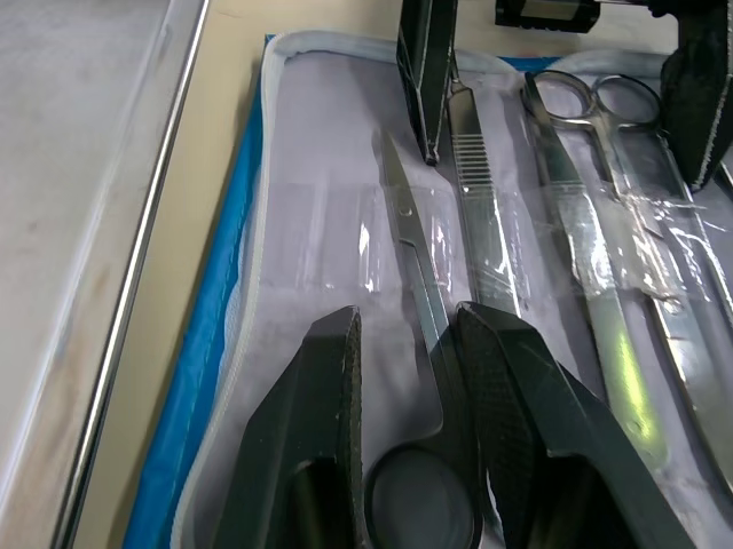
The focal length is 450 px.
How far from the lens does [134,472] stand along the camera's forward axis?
9.3cm

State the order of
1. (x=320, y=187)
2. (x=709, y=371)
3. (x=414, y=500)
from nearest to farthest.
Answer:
(x=414, y=500)
(x=709, y=371)
(x=320, y=187)

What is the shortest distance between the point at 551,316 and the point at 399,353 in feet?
0.123

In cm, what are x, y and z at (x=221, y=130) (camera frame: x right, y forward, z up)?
(-4.8, 14.4, 4.6)

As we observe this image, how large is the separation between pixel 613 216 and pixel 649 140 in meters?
0.038

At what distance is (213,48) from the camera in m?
0.165

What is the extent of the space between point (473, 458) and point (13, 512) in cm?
7.8

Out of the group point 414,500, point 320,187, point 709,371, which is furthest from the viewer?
point 320,187

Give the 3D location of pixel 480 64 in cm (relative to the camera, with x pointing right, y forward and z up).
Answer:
(3.7, 15.1, 7.1)

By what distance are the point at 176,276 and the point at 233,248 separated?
0.064 feet

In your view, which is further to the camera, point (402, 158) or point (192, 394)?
point (402, 158)

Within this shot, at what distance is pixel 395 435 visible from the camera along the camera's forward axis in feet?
0.305

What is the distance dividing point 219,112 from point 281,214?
0.170ft

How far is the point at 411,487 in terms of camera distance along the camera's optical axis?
0.270 ft

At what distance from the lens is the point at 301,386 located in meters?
0.069

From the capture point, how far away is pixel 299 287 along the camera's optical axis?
112mm

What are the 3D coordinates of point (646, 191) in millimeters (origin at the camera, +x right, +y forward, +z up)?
(78, 126, 23)

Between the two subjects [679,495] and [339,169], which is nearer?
[679,495]

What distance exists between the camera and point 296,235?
0.394 feet

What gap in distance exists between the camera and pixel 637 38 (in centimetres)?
17.3

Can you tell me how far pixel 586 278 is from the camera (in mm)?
110

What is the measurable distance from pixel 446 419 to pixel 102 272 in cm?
7.6

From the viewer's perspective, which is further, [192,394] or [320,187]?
[320,187]
